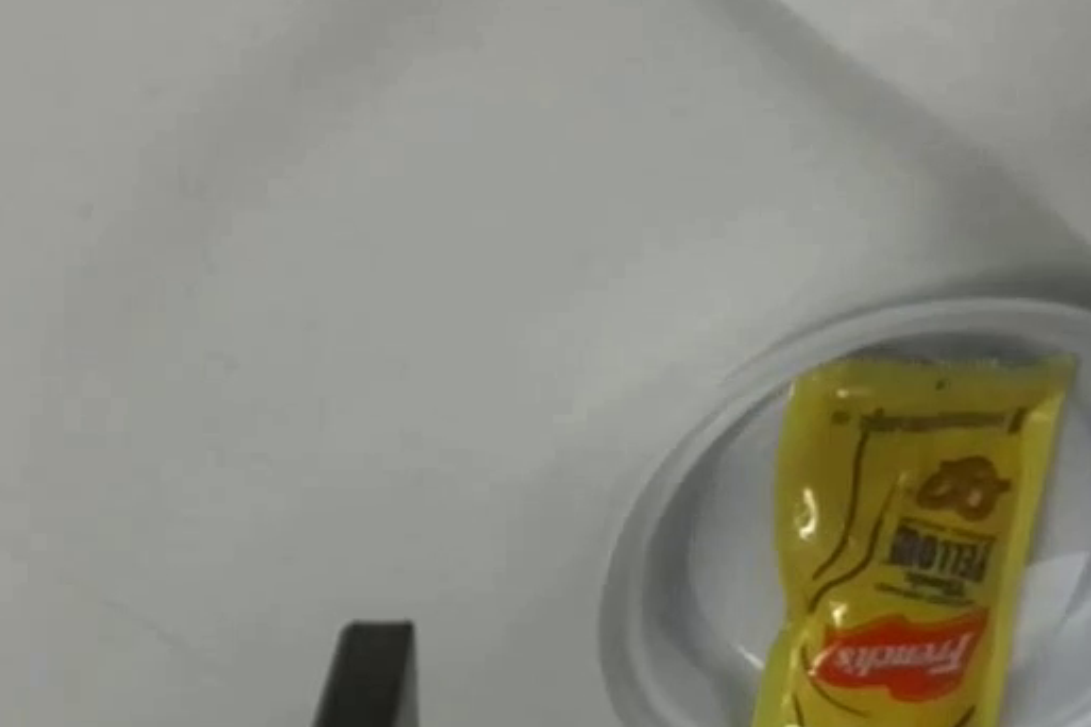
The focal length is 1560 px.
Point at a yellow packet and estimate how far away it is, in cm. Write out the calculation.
Location: (913, 447)
Opposite edges: (781, 580), (1015, 607)
Apparent size = √((1015 - 781)² + (607 - 580)²) = 236 px
Actual size ≈ 3.4 cm
Distance from the camera = focal length × actual size / apparent size = 1560 × 3.4 / 236 = 22.5 cm
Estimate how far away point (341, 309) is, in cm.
19.6
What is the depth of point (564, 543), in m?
0.223
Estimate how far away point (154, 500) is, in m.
0.211
